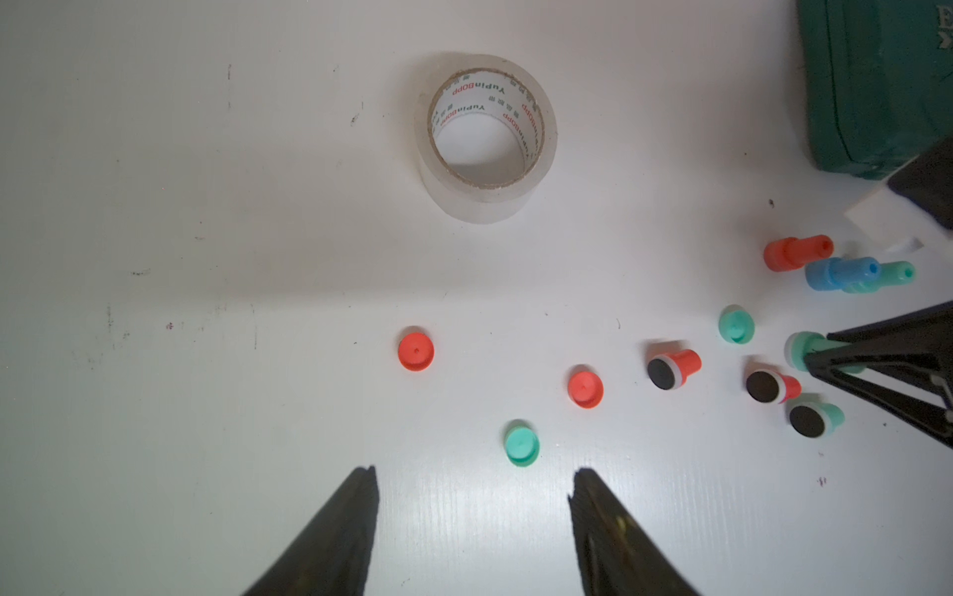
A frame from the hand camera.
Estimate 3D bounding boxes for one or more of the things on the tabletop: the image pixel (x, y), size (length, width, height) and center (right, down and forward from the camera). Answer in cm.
1. clear tape roll: [461, 85], [10.0, 9.3, 4.6], [0.3, -10.3, 24.5] cm
2. red marker: [667, 371], [3.9, 2.3, 2.5], [15.3, 4.8, 25.9] cm
3. red plastic cap: [688, 362], [2.2, 1.7, 2.1], [16.1, 4.7, 26.2] cm
4. red marker: [765, 386], [3.8, 2.2, 2.5], [23.8, 6.4, 26.7] cm

